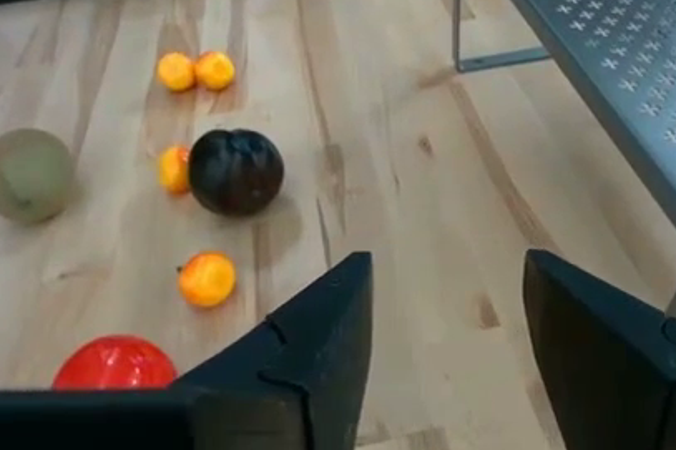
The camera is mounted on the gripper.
Prompt: Is a left pan the correct fix for the dark ball located at (236, 160) being off-centre?
[A] no [B] yes
Response: [B]

Prompt: Measuring each object's horizontal distance from the right edge of the image, which is closer, the dark ball located at (236, 160) or the red ball located at (118, 364)?
[A] the dark ball [B] the red ball
Response: [A]

Prompt: To crop the small orange fruit located at (206, 274) out of the photo while keeping the red ball located at (118, 364), which edge should you trim from: top or bottom?
[A] top [B] bottom
Response: [A]

Prompt: If the left and right halves of the photo were swapped, would the small orange fruit located at (206, 274) end up in the left half?
[A] no [B] yes
Response: [A]

